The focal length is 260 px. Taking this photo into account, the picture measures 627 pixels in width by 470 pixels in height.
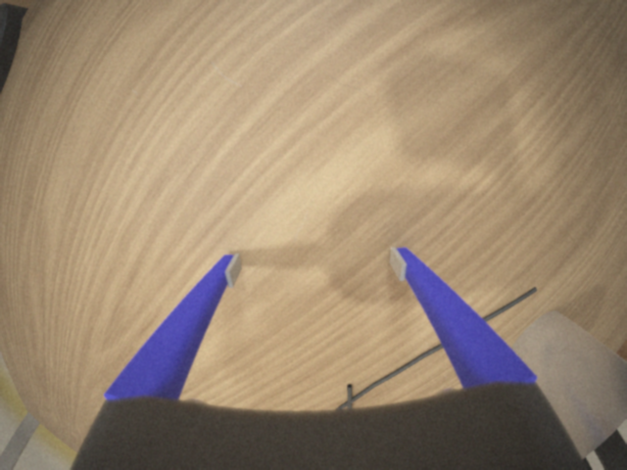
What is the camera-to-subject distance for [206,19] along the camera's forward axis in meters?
0.075

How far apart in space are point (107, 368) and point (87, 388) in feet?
0.324

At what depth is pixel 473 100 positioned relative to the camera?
0.088 metres

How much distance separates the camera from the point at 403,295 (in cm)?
12.2

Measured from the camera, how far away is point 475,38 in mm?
76

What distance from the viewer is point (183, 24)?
0.247 feet

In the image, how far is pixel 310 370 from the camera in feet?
0.465

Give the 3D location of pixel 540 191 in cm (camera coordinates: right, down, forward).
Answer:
(12.4, -2.4, 10.1)

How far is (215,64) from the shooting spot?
8.3 centimetres

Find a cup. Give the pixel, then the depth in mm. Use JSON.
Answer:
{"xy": [554, 367], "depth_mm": 96}

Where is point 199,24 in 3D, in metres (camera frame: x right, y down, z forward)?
(-0.048, -0.089, 0.076)

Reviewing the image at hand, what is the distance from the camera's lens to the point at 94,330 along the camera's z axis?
0.138 metres

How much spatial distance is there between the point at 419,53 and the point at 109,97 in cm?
14.2

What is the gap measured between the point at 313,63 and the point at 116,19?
0.354 feet
